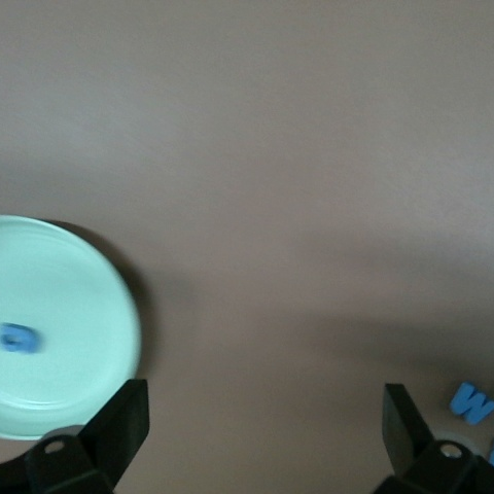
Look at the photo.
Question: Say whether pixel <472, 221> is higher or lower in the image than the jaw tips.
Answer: In the image, pixel <472, 221> appears higher than the jaw tips.

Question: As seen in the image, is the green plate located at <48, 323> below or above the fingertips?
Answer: The green plate located at <48, 323> appears above the fingertips in the image.

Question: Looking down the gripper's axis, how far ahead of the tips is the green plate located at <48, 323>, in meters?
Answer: Roughly 0.192 meters ahead of the tips.

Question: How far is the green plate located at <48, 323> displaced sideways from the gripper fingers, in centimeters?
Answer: About 20.9 centimeters to the left.

